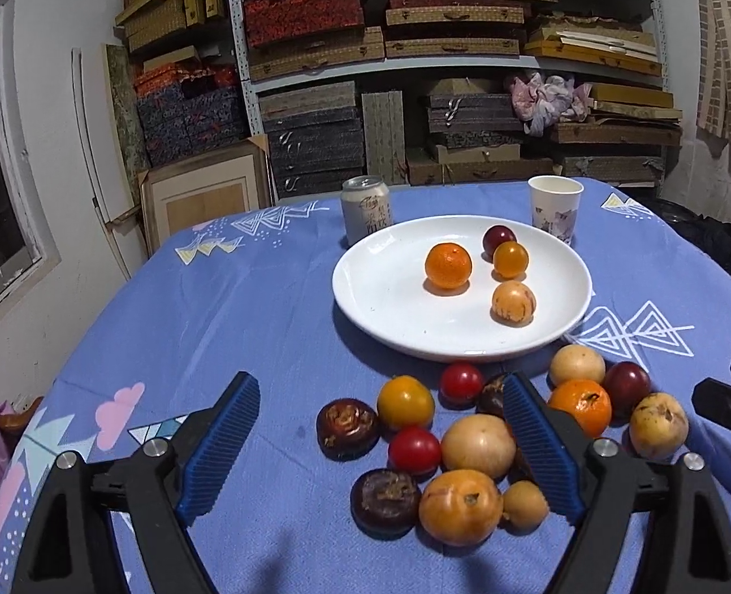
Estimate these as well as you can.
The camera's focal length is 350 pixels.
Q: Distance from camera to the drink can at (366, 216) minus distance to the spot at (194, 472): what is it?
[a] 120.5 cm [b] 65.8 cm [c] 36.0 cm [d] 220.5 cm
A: c
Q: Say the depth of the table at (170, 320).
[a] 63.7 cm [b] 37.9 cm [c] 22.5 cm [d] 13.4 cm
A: b
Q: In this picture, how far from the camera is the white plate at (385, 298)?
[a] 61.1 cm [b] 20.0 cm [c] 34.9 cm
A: c
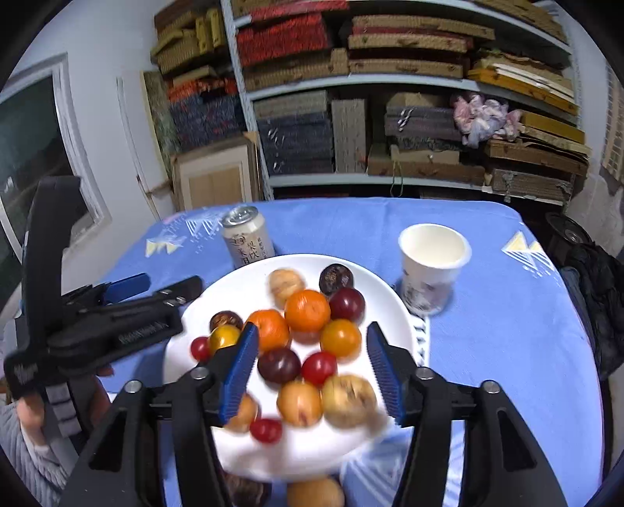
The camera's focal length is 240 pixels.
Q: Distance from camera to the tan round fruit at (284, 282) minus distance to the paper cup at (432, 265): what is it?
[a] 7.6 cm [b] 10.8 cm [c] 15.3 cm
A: a
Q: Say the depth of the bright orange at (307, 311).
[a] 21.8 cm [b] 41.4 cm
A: a
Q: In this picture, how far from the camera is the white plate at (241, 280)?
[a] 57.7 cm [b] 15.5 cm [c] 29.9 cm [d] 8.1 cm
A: c
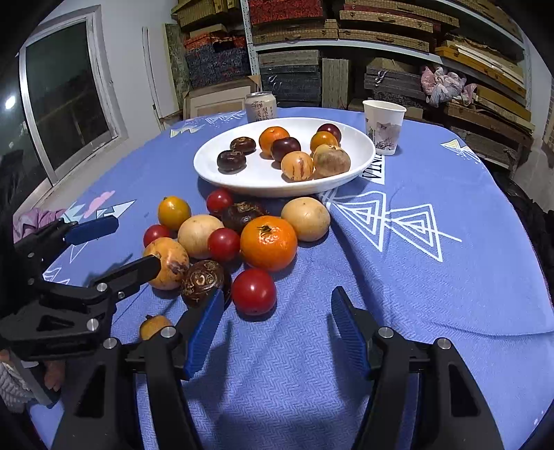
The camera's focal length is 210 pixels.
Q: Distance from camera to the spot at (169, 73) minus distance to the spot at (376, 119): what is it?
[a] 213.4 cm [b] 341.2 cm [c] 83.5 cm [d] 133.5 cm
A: c
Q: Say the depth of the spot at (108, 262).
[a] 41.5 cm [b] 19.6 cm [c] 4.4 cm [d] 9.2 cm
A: b
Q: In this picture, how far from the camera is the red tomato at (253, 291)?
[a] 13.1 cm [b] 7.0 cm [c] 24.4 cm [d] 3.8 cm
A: a
